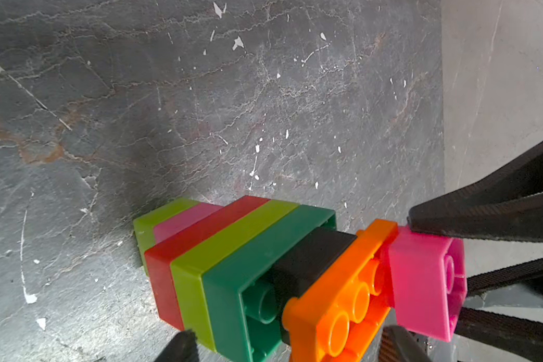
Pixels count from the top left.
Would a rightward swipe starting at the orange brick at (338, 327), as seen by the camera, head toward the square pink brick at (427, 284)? yes
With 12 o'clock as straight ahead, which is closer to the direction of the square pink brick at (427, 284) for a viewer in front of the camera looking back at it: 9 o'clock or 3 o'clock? 9 o'clock
